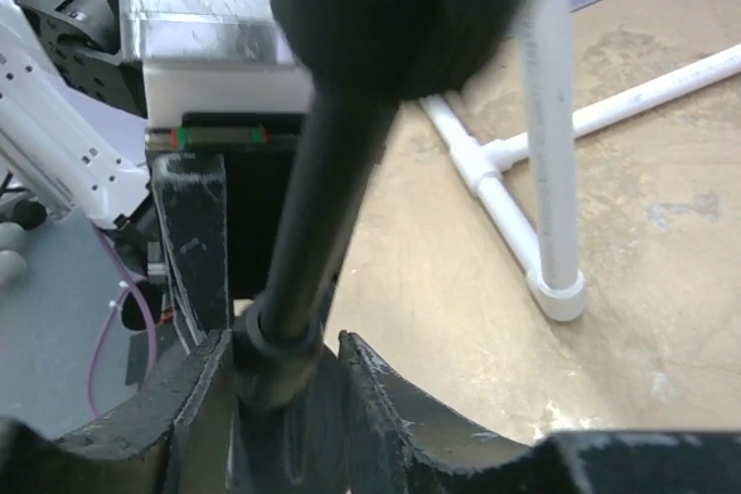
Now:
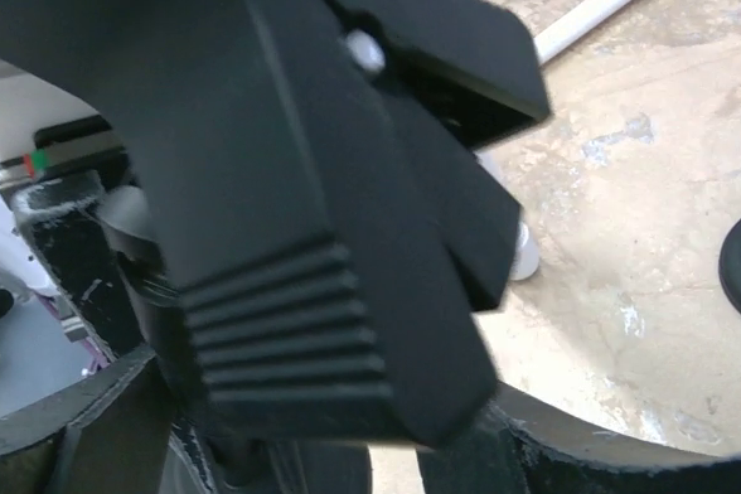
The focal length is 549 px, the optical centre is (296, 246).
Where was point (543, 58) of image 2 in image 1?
[626, 112]
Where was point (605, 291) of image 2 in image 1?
[640, 352]
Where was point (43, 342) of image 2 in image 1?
[70, 263]
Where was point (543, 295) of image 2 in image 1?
[580, 341]
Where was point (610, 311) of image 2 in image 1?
[641, 372]
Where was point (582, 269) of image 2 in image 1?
[623, 326]
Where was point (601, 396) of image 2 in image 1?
hidden
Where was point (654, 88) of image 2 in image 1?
[730, 171]
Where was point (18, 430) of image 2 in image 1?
on the gripper
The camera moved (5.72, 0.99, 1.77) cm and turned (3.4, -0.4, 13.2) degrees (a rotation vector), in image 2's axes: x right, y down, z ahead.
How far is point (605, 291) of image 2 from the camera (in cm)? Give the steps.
Match in image 1: (640, 352)
Lens distortion: small
With the camera's turn undone = (640, 352) rotated by (-3.4, 0.4, -13.2) degrees = (668, 303)
Shift in x = 668 - 605 = 63 px
Pixels from centre = 668 - 296 = 372 px
Depth = (focal length * move right - pixels from centre * move ahead) / shift = (549 * 5.72 - 372 * 1.77) / 63 = (3140.28 - 658.44) / 63 = 2481.84 / 63 = 39.4 cm
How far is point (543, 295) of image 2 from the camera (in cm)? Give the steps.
Match in image 1: (580, 341)
Lens distortion: small
With the camera's turn undone = (580, 341) rotated by (-3.4, 0.4, -13.2) degrees = (605, 306)
Shift in x = 605 - 543 = 62 px
Pixels from centre = 605 - 296 = 309 px
Depth = (focal length * move right - pixels from centre * move ahead) / shift = (549 * 5.72 - 309 * 1.77) / 62 = (3140.28 - 546.93) / 62 = 2593.35 / 62 = 41.8 cm
